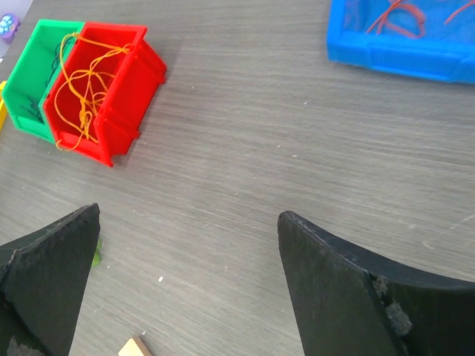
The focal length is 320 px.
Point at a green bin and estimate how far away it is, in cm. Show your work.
Position in the image: (21, 81)
Edge pixels: (24, 131), (51, 20)
Size in the image = sqrt((51 - 24)^2 + (131 - 20)^2) = 114 px
Physical size: about 18.1 cm
Depth = focal length * physical size / size in the image = 320 * 18.1 / 114 = 50.8 cm
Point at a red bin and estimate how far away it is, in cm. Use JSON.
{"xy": [115, 96], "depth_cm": 40.3}
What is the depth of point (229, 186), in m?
0.372
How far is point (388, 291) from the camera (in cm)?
6.6
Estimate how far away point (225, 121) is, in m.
0.400
